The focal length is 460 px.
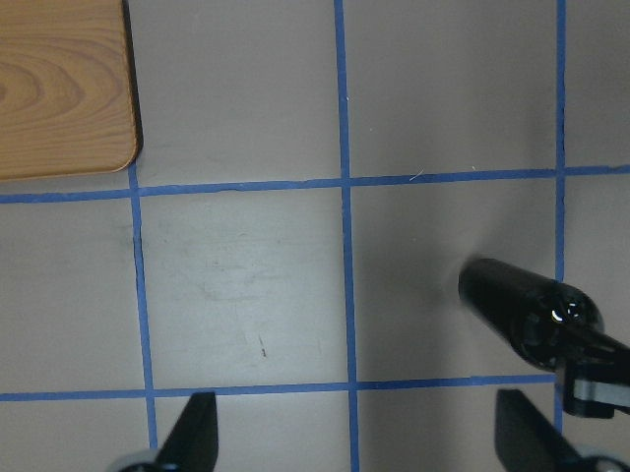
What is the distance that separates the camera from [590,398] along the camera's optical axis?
0.30 meters

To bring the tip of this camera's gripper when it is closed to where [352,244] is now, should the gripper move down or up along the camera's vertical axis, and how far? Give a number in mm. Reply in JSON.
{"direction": "up", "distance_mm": 48}

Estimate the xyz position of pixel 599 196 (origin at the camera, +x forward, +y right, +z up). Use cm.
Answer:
(51.3, 31.7, 4.4)

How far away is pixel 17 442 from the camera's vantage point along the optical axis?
0.55 metres

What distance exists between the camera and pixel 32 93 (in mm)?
510

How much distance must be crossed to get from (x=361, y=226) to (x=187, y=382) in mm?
276

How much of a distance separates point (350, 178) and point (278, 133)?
0.317 ft

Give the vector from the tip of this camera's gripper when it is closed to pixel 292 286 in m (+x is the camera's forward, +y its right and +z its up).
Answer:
(0.367, -0.043, -0.001)

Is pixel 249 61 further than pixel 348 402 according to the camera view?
No

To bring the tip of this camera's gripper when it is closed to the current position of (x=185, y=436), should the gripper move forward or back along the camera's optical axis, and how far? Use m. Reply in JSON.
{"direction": "back", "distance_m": 0.042}

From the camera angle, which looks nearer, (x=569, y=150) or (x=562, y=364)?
(x=562, y=364)

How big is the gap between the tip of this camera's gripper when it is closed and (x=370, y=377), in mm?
394

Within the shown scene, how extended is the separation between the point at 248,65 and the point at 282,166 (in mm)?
118

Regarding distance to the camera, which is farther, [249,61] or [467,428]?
[467,428]

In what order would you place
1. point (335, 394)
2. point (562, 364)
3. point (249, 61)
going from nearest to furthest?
point (562, 364) < point (249, 61) < point (335, 394)

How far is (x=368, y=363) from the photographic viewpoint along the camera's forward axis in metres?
0.54

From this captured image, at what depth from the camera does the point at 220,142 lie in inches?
20.25

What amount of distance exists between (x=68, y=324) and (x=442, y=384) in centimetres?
44.7

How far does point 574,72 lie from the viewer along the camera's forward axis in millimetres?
501

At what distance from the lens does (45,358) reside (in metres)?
0.54

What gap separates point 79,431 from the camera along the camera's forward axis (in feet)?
1.80

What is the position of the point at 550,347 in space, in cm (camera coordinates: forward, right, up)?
(34.6, 17.6, -8.6)

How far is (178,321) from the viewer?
0.53m

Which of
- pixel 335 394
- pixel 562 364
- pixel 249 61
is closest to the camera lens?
pixel 562 364

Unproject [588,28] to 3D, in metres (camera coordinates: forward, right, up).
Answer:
(0.497, 0.295, 0.228)

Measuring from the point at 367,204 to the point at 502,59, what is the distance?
0.22m

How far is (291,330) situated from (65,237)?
0.28 meters
